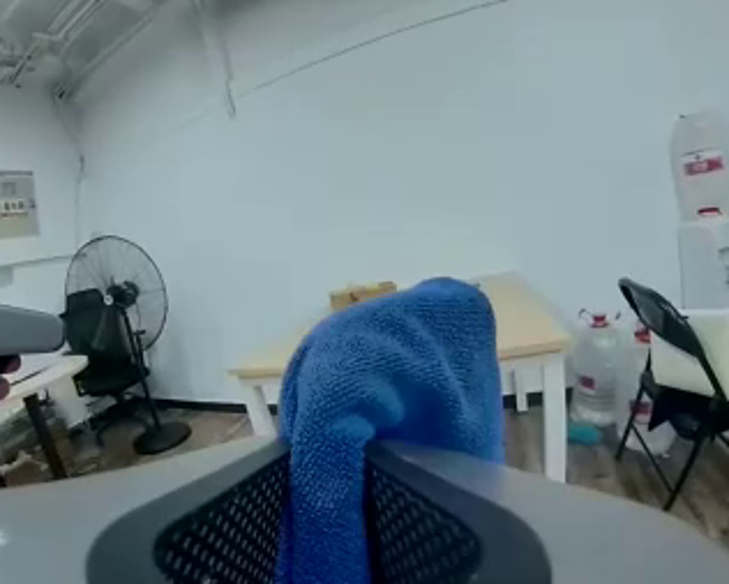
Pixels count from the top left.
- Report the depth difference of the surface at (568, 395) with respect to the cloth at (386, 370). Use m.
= 1.59
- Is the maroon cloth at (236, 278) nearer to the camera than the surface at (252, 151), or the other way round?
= Maroon cloth not found.
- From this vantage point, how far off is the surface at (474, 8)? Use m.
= 1.48
